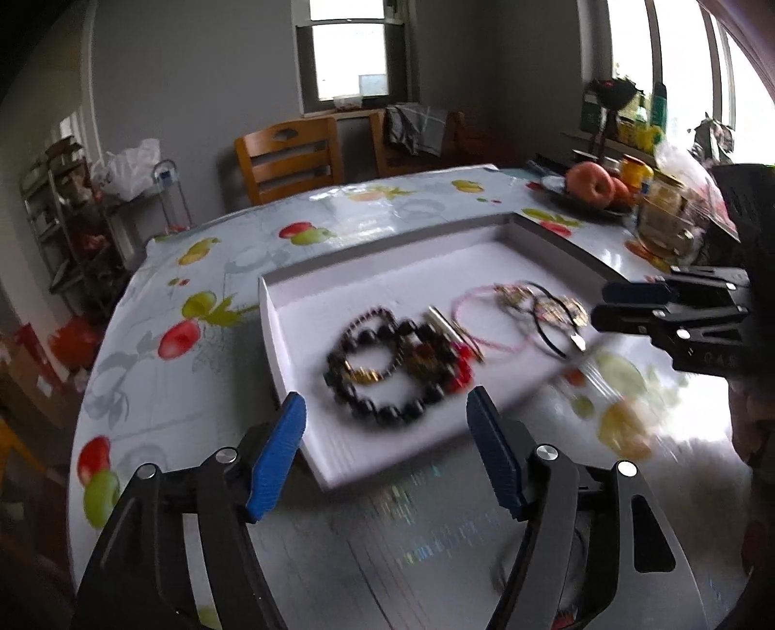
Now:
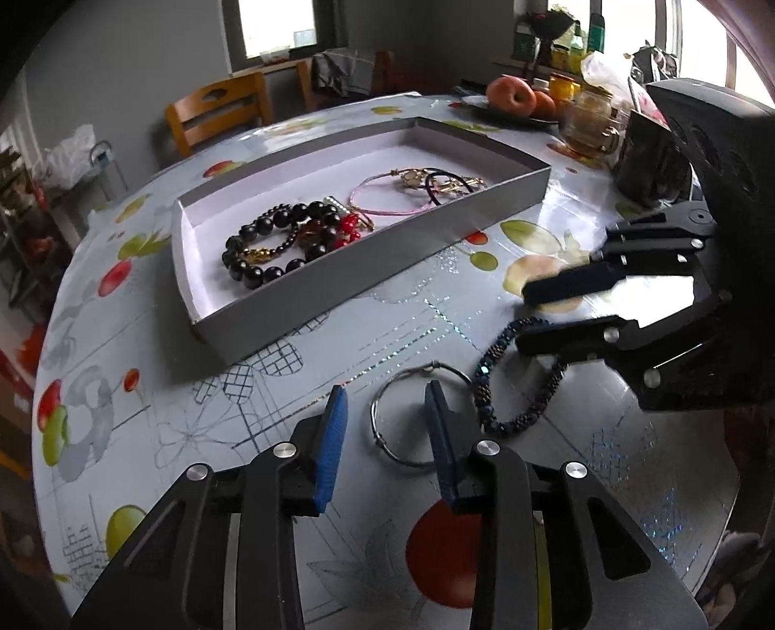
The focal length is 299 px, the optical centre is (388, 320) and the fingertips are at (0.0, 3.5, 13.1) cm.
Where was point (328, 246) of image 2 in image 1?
[445, 387]
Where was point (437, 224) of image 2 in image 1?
[548, 370]
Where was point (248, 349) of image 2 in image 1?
[363, 494]
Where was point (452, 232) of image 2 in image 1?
[558, 375]
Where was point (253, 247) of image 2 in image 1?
[355, 363]
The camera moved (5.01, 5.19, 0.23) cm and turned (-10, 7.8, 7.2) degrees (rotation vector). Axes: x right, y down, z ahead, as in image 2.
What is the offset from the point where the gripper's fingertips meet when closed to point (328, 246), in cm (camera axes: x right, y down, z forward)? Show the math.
Match in image 1: (445, 387)
Lens distortion: small
Without the rotation = (445, 387) rotated by (10, -7.8, -7.2) degrees = (407, 328)
Parallax in y = 328 - 246 = 82 px
Pixels from centre = 328 - 320 = 8 px
Depth = (focal length * move down - pixels from centre * move ahead) / parallax = (299 * 5.19 - 8 * 0.23) / 82 = (1551.81 - 1.84) / 82 = 1549.97 / 82 = 18.9 cm
Right of the camera: about -3.9 cm
Down from the camera: about -4.8 cm
Offset = (right, down, depth) - fingertips = (-3.9, -4.8, 18.9) - (0.0, 3.5, 13.1) = (-3.9, -8.3, 5.8) cm
Would closing now pinch that exact spot? no
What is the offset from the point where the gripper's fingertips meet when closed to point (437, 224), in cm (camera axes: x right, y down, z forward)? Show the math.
Match in image 1: (548, 370)
Lens distortion: too large to triangulate
Depth by eye: about 17.0 cm
Right of the camera: about 2.9 cm
Down from the camera: about -5.7 cm
Offset = (right, down, depth) - fingertips = (2.9, -5.7, 17.0) - (0.0, 3.5, 13.1) = (2.9, -9.2, 3.9) cm
Would closing now pinch that exact spot? no
